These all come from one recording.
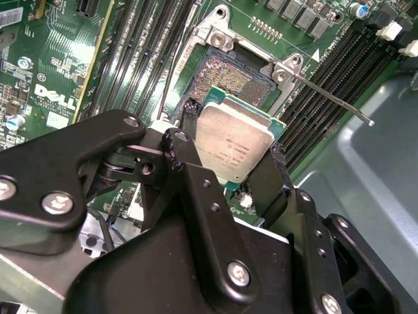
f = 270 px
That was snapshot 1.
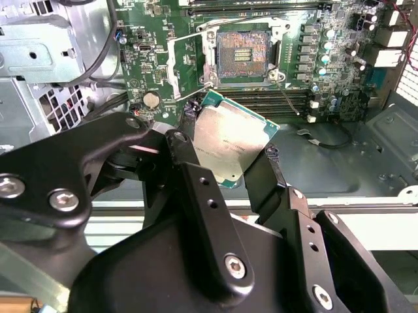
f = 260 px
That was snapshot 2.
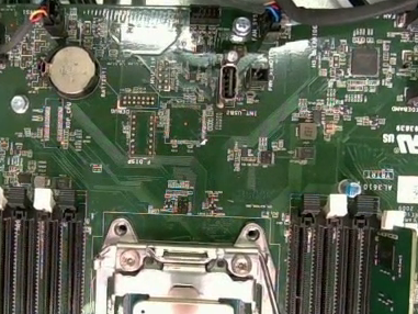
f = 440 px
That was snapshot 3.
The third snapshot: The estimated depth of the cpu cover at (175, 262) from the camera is 17.6cm.
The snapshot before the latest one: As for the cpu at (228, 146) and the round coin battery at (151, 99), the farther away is the round coin battery.
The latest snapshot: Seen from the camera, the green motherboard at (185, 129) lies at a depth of 18.6cm.
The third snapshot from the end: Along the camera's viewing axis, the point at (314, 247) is 8.7cm out.
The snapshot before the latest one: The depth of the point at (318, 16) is 27.0cm.
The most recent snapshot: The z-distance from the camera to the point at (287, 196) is 18.7cm.
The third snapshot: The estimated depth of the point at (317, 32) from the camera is 19.2cm.
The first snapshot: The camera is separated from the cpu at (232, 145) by 14.7cm.
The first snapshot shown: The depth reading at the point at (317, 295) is 6.9cm.
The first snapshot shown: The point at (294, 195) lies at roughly 12.1cm from the camera.
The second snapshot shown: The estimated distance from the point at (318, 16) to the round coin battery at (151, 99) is 20.9cm.
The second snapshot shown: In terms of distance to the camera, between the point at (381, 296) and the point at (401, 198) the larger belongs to the point at (401, 198).
